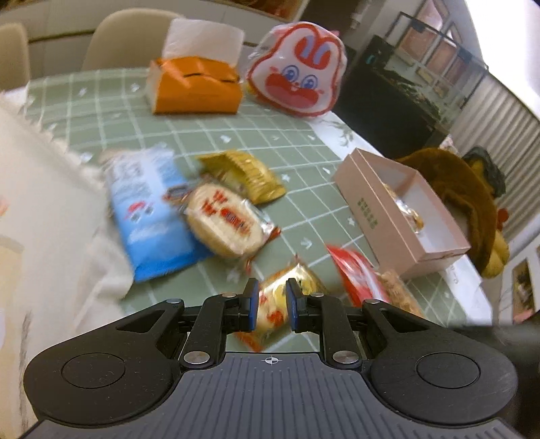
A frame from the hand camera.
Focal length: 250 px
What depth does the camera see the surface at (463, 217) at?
651 mm

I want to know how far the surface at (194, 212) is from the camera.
200 mm

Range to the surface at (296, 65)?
436 mm

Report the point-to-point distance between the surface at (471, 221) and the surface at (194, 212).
820 mm

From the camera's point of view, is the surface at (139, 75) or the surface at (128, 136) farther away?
The surface at (139, 75)

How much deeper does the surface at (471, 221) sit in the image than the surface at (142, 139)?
333 mm

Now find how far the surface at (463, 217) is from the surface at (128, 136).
906 mm

